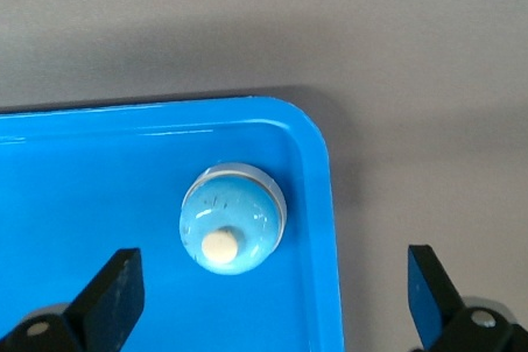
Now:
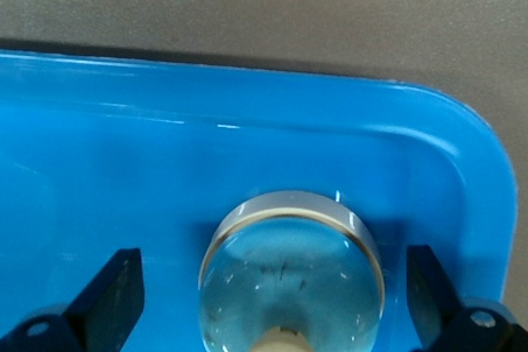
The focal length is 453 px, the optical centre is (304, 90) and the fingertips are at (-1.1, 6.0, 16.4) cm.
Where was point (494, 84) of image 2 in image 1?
[324, 86]
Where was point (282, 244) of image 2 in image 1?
[215, 189]
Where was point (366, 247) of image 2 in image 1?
[263, 183]
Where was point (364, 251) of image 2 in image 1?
[261, 185]
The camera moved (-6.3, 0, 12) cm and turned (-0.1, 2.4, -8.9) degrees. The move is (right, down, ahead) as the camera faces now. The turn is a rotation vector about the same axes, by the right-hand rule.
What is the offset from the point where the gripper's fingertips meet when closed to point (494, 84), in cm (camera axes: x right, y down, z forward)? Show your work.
In image 1: (324, 86)
Lens distortion: small
Corrected for the turn = (324, 86) rotated by (0.1, -2.4, 8.9) degrees = (306, 87)
Disparity in x = 306 - 494 = -188 px
Pixels from centre = 306 - 304 = 2 px
Depth = (focal length * move right - pixels from centre * move ahead) / disparity = (453 * (-6.3) - 2 * 12) / (-188) = (-2853.9 - 24) / (-188) = -2877.9 / (-188) = 15.3 cm
Right of the camera = (x - centre x) * depth / focal length = (494 - 304) * 15.3 / 453 = 6.4 cm
Down from the camera = (y - centre y) * depth / focal length = (84 - 90) * 15.3 / 453 = -0.2 cm
Offset = (right, down, depth) - fingertips = (6.4, -0.2, 15.3) - (-1.1, 6.0, 16.4) = (7.5, -6.2, -1.1) cm
If I closed now, would that point be between the fingertips? no
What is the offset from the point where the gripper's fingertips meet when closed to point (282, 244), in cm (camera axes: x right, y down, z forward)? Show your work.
In image 1: (215, 189)
Lens distortion: small
Corrected for the turn = (215, 189) rotated by (0.1, -2.4, 8.9) degrees = (181, 173)
Disparity in x = 181 - 282 = -101 px
Pixels from centre = 181 - 304 = -123 px
Depth = (focal length * move right - pixels from centre * move ahead) / disparity = (453 * (-6.3) - (-123) * 12) / (-101) = (-2853.9 - (-1476)) / (-101) = -1377.9 / (-101) = 13.6 cm
Right of the camera = (x - centre x) * depth / focal length = (282 - 304) * 13.6 / 453 = -0.7 cm
Down from the camera = (y - centre y) * depth / focal length = (244 - 90) * 13.6 / 453 = 4.6 cm
Offset = (right, down, depth) - fingertips = (-0.7, 4.6, 13.6) - (-1.1, 6.0, 16.4) = (0.4, -1.4, -2.8) cm
If I closed now, would that point be between the fingertips? maybe
